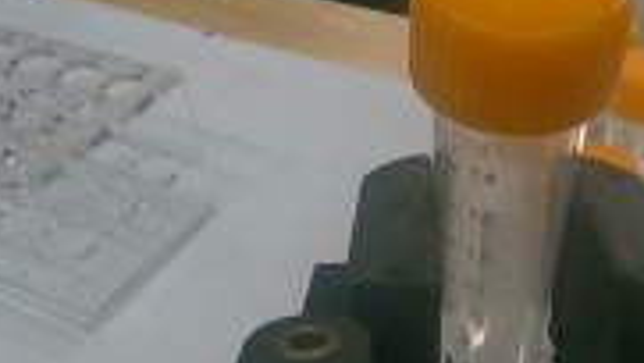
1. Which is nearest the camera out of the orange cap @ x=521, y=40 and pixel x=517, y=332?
orange cap @ x=521, y=40
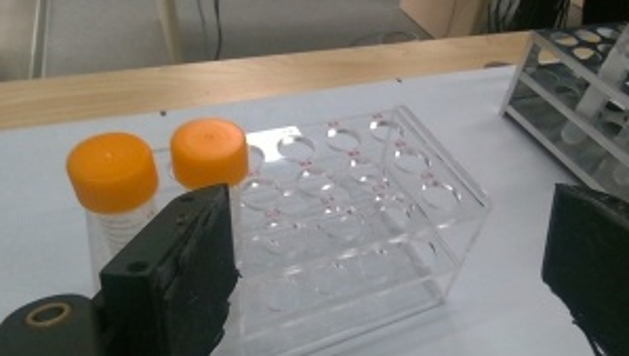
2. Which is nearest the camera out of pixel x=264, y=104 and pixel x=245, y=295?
pixel x=245, y=295
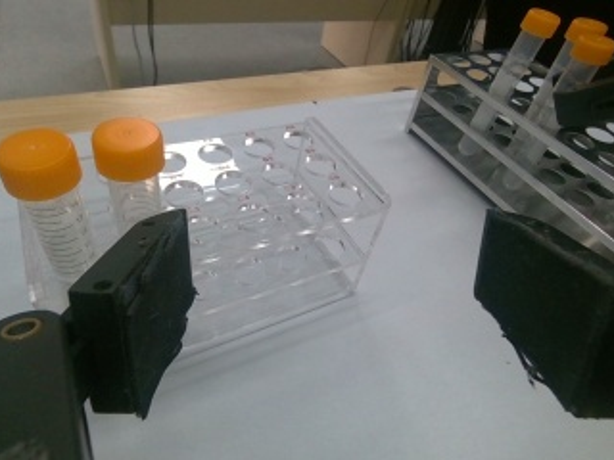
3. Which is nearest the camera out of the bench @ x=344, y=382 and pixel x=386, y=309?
bench @ x=344, y=382
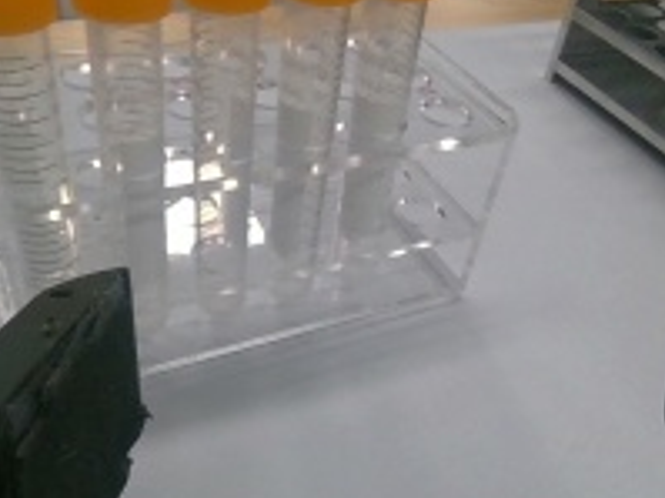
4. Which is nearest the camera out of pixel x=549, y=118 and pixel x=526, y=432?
pixel x=526, y=432
